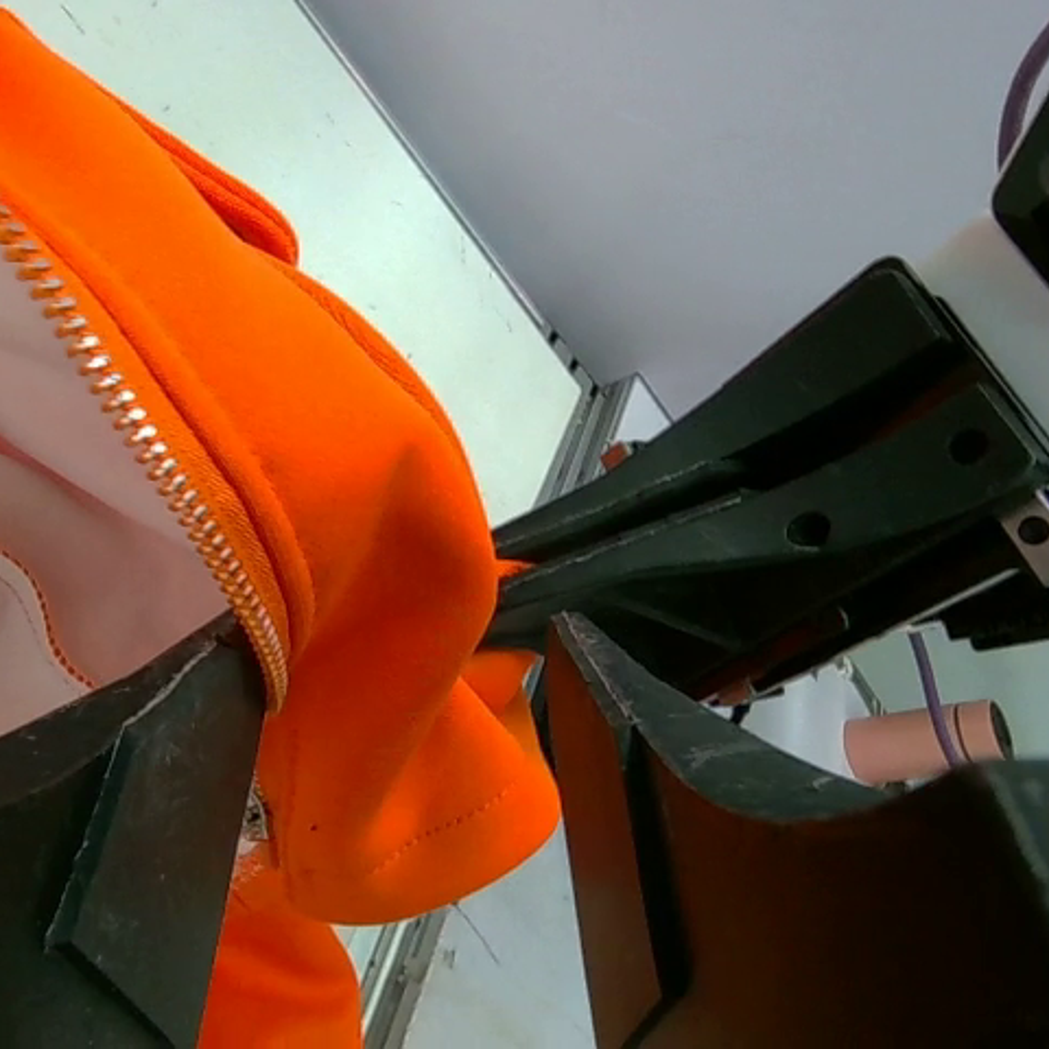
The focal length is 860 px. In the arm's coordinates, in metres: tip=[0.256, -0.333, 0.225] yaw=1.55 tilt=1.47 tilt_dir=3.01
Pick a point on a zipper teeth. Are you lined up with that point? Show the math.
Zipper teeth: at (31, 263)
Going straight down, the gripper lands at: (374, 642)
Gap right in the picture ≈ -0.076 m
Gap up in the picture ≈ 0.020 m
Picture right, in the arm's axes = (cos(yaw), sin(yaw)) = (cos(1.55), sin(1.55)) = (0.021, 1.000)
Picture up, in the arm's axes = (-sin(yaw), cos(yaw)) = (-1.000, 0.021)
Move = gap right · picture right + gap up · picture up = -0.076 · (0.021, 1.000) + 0.020 · (-1.000, 0.021) = (-0.022, -0.076) m
New position = tip + move = (0.256, -0.333) + (-0.022, -0.076) = (0.234, -0.409) m
Distance to move = √((-0.022)² + (-0.076)²) = 0.079 m
Lined up (within 0.02 m)? 0.079 ≥ 0.02, so no
